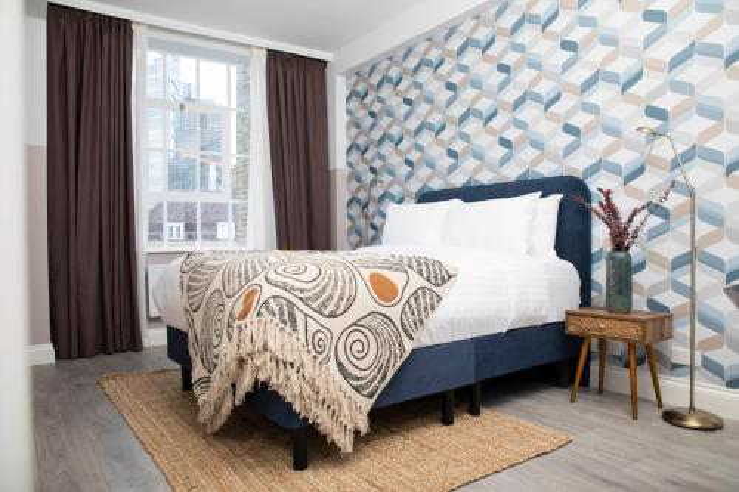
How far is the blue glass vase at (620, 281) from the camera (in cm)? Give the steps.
Edges: (618, 250), (618, 312)
True size ≈ 30.1 cm
Size in the image = 312 − 250 = 62 px
Focal length ≈ 520 px
Depth = focal length × true size ÷ size in the image = 520 × 30.1 ÷ 62 = 252.5 cm
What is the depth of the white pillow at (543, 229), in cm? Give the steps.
Edges: (549, 194), (543, 257)
True size ≈ 36.1 cm
Size in the image = √((549 − 543)² + (257 − 194)²) = 63 px
Depth = focal length × true size ÷ size in the image = 520 × 36.1 ÷ 63 = 298.0 cm
